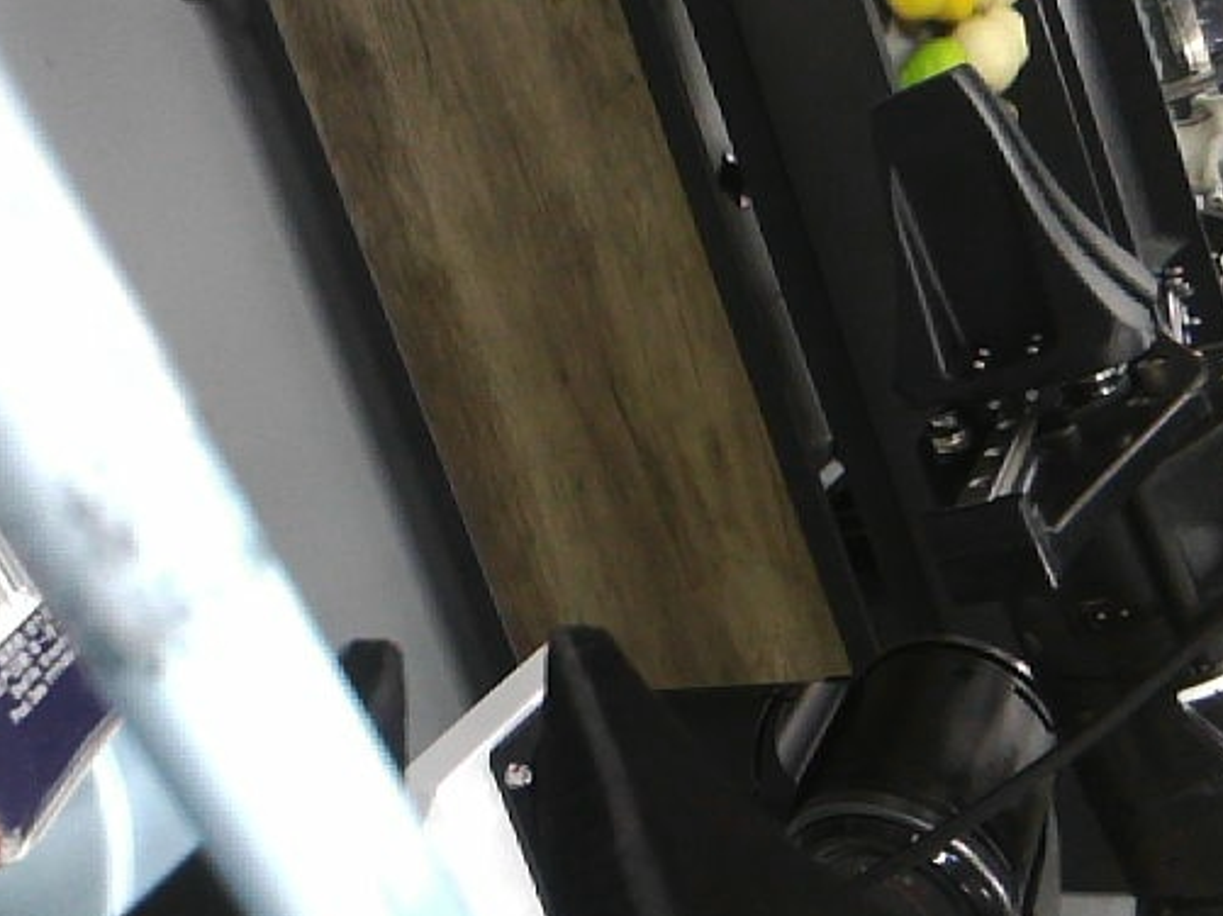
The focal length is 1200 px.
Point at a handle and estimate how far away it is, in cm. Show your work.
Location: (86, 515)
Edges: (5, 535), (198, 420)
Size in pixels = sqrt((198 - 5)**2 + (535 - 420)**2) = 225 px
True size ~ 1.0 cm
Distance = focal length * true size / size in pixels = 1200 * 1.0 / 225 = 5.3 cm
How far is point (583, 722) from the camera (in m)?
0.094
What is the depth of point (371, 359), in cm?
141.6
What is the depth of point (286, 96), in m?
1.389
